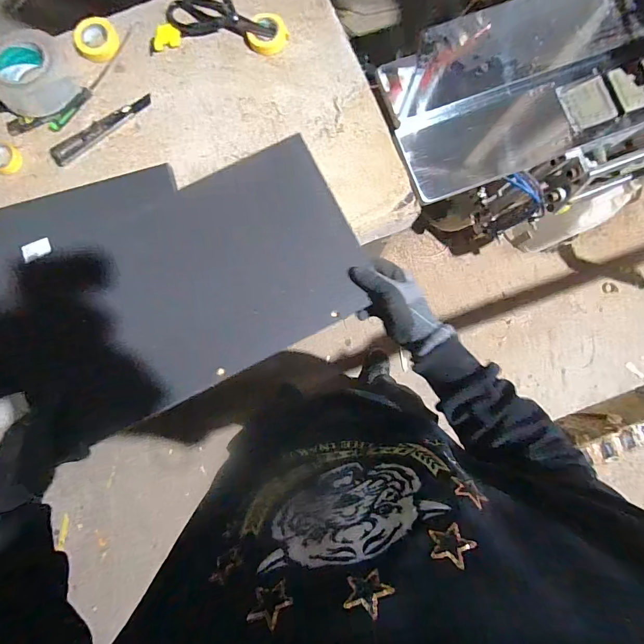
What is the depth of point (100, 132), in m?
0.595
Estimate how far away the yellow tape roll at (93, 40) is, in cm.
60.0
